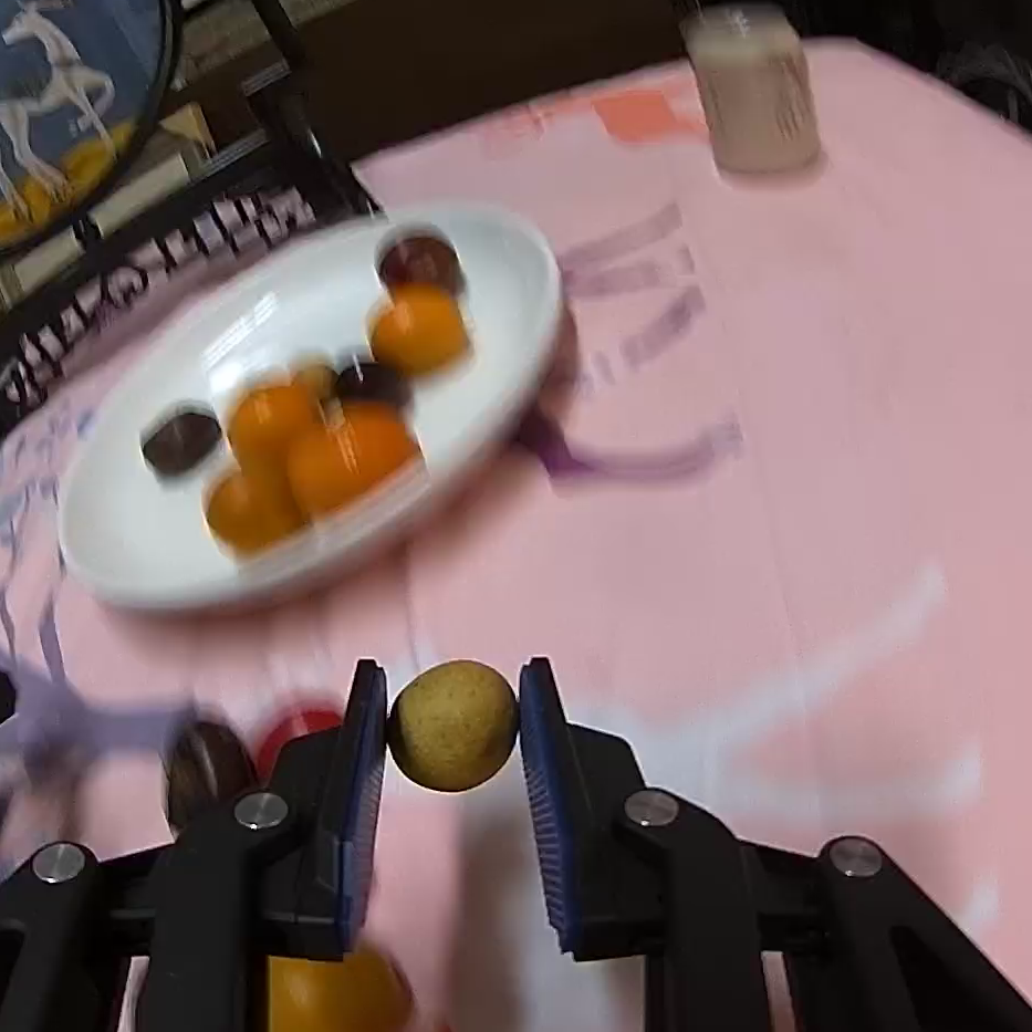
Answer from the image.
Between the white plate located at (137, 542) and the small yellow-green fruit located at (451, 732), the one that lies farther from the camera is the white plate.
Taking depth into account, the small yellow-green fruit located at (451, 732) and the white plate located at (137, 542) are 9.0 inches apart.
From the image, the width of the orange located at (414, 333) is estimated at 1.5 inches.
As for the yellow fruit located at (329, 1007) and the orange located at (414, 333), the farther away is the orange.
